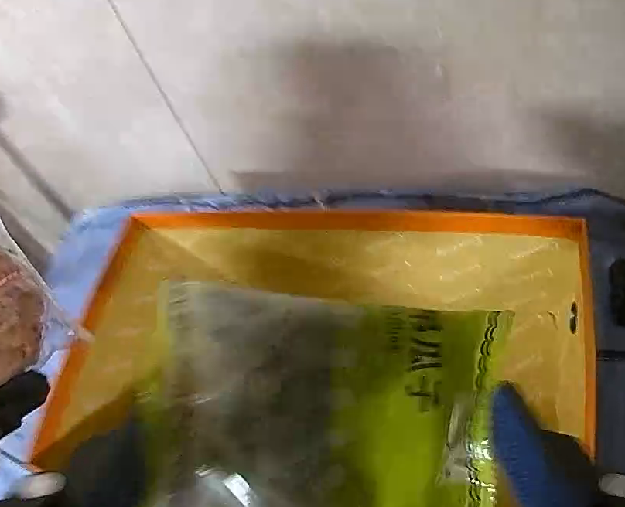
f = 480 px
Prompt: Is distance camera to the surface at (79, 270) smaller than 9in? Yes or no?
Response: No.

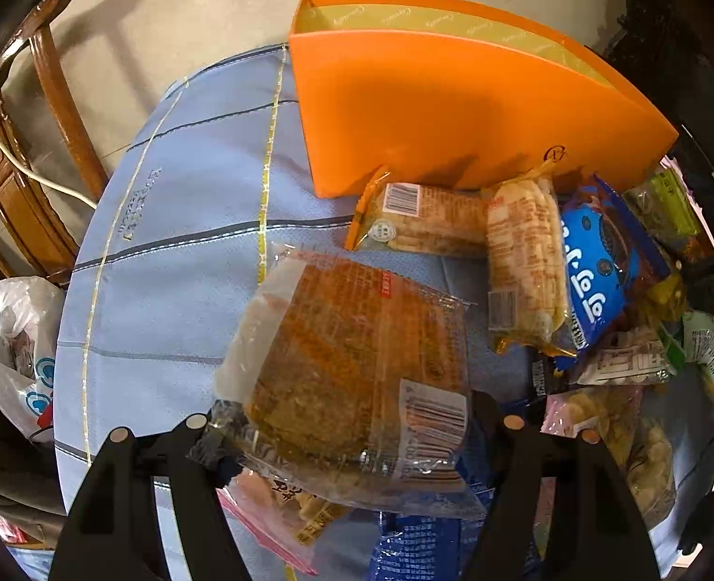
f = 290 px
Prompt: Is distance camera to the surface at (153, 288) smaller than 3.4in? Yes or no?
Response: No.

